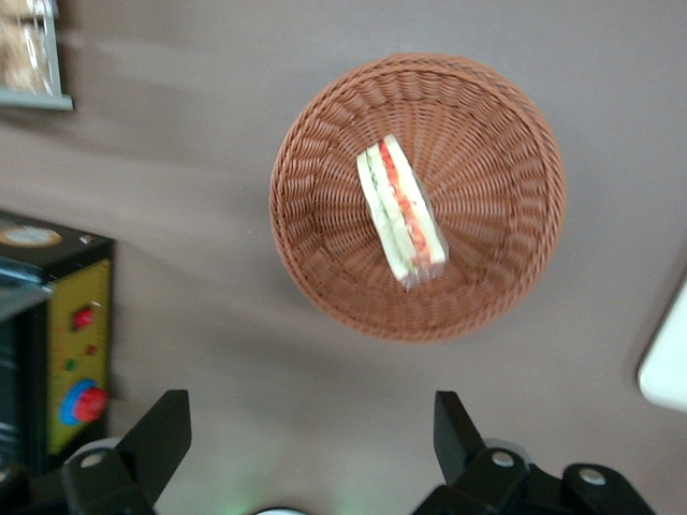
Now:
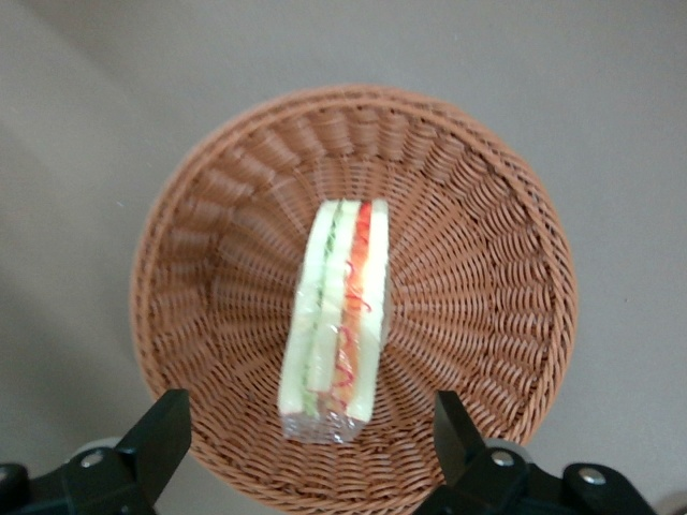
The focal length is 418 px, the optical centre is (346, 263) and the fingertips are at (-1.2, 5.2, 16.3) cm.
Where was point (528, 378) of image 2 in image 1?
[540, 224]
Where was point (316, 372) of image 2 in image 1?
[404, 250]
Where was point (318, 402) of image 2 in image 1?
[413, 264]
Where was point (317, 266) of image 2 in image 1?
[374, 197]
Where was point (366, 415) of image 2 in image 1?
[443, 258]
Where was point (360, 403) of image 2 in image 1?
[436, 254]
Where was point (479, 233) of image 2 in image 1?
[488, 133]
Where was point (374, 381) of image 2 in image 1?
[437, 238]
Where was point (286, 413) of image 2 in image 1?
[400, 278]
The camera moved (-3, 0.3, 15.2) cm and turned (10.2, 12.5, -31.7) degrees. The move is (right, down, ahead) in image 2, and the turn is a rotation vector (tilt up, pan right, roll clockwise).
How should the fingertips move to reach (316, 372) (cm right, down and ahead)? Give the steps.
In image 1: (404, 250)
Lens distortion: small
Corrected for the turn = (404, 250) rotated by (-10.2, -12.5, 31.7) degrees = (295, 329)
Disparity in y = 329 - 372 = -43 px
Pixels from centre = 329 - 263 = 66 px
Depth = (focal length * move down - pixels from centre * move ahead) / disparity = (418 * 0.3 - 66 * 15.2) / (-43) = (125.4 - 1003.2) / (-43) = -877.8 / (-43) = 20.4 cm
Right of the camera = (x - centre x) * depth / focal length = (316 - 346) * 20.4 / 418 = -1.5 cm
Down from the camera = (y - centre y) * depth / focal length = (372 - 263) * 20.4 / 418 = 5.3 cm
Offset = (right, down, depth) - fingertips = (-1.5, 5.3, 20.4) - (-1.2, 5.2, 16.3) = (-0.3, 0.1, 4.1) cm
Would closing now pinch that exact spot? no
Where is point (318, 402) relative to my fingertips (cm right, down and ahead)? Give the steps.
In image 1: (413, 264)
Lens distortion: small
Corrected for the turn = (413, 264) rotated by (-10.2, -12.5, 31.7) degrees = (295, 346)
Disparity in y = 346 - 402 = -56 px
Pixels from centre = 346 - 263 = 83 px
Depth = (focal length * move down - pixels from centre * move ahead) / disparity = (418 * 0.3 - 83 * 15.2) / (-56) = (125.4 - 1261.6) / (-56) = -1136.2 / (-56) = 20.3 cm
Right of the camera = (x - centre x) * depth / focal length = (318 - 346) * 20.3 / 418 = -1.4 cm
Down from the camera = (y - centre y) * depth / focal length = (402 - 263) * 20.3 / 418 = 6.8 cm
Offset = (right, down, depth) - fingertips = (-1.4, 6.8, 20.3) - (-1.2, 5.2, 16.3) = (-0.2, 1.6, 4.0) cm
Would closing now pinch that exact spot? no
